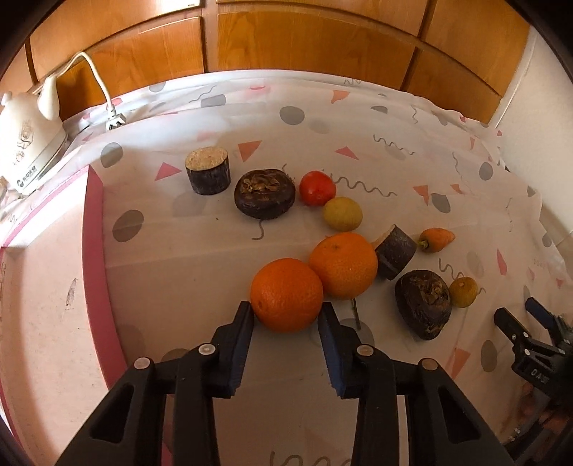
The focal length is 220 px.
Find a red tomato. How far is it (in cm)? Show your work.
Position in the image: (317, 187)
Edges: (301, 200), (330, 177)
Apparent size = sqrt((330 - 301)**2 + (200 - 177)**2) = 37 px
Actual size ~ 2.9 cm
Distance = focal length * actual size / apparent size = 220 * 2.9 / 37 = 17.2 cm
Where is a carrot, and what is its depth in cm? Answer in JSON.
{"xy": [437, 239], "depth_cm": 15.1}
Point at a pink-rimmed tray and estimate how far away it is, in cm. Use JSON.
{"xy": [95, 251], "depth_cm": 11.4}
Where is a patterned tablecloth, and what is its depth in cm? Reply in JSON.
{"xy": [201, 251], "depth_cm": 14.2}
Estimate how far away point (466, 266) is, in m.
0.161
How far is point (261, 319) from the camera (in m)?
0.105
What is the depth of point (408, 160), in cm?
23.2
